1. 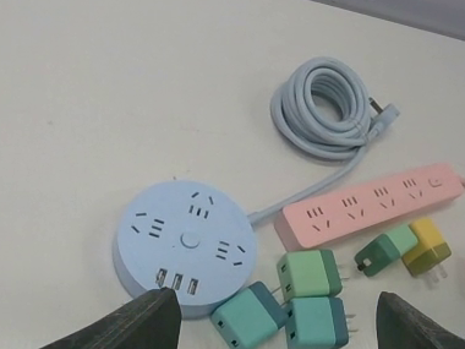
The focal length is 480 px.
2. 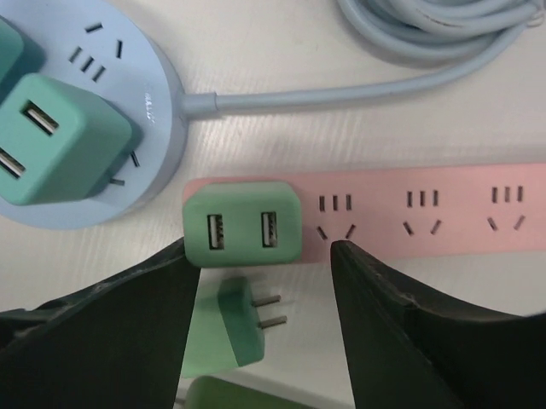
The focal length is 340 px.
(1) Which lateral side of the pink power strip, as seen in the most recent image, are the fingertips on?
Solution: left
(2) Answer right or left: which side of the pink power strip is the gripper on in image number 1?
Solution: left
